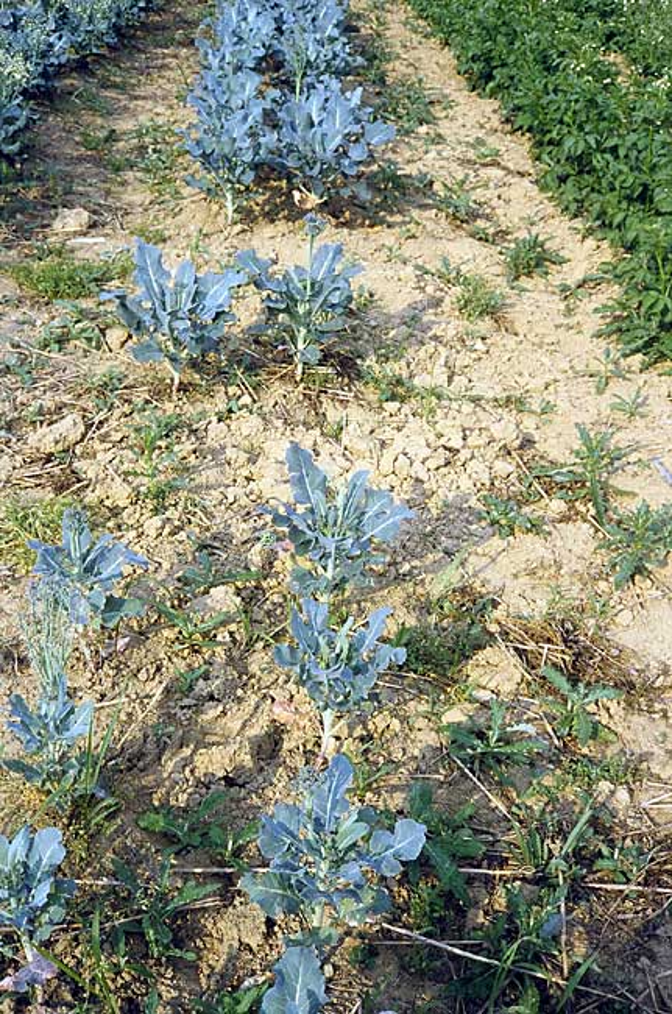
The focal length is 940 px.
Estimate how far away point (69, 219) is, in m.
5.191
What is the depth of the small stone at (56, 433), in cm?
373.4
